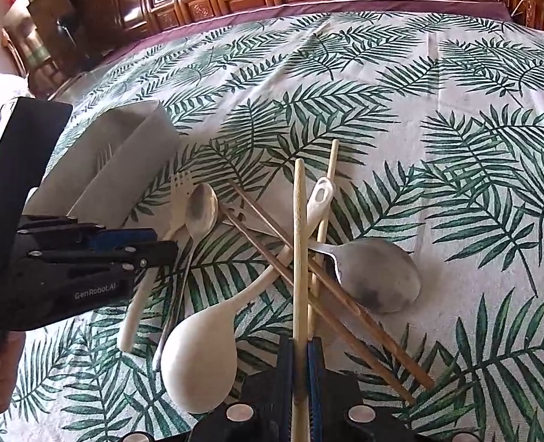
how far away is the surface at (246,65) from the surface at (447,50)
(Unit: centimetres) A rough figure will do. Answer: 28 cm
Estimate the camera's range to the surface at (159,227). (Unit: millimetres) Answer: 276 mm
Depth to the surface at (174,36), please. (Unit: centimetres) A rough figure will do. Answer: 127 cm
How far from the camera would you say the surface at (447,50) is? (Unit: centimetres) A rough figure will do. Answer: 35 cm
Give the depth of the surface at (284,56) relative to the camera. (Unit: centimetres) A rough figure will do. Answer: 44 cm
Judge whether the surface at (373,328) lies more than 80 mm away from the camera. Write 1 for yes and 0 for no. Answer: 1
